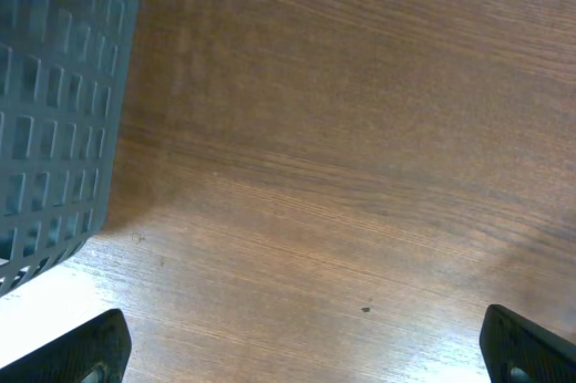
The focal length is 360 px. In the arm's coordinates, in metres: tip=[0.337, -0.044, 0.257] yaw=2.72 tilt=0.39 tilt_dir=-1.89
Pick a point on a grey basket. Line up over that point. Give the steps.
Grey basket: pixel (42, 49)
Where the gripper would land: (318, 216)
Offset right in the image ≈ -0.173 m
Offset up in the image ≈ 0.120 m
Image right, in the arm's axes = (cos(yaw), sin(yaw)) = (cos(2.72), sin(2.72)) = (-0.912, 0.409)
Image up, in the arm's axes = (-sin(yaw), cos(yaw)) = (-0.409, -0.912)
Move = offset right × image right + offset up × image up = -0.173 × (-0.912, 0.409) + 0.120 × (-0.409, -0.912) = (0.109, -0.180) m
Goal = tip + move = (0.337, -0.044) + (0.109, -0.180) = (0.446, -0.224) m
Distance to move = √(0.109² + (-0.180)²) = 0.210 m
Lined up before moving (within 0.02 m)? 0.210 ≥ 0.02, so no
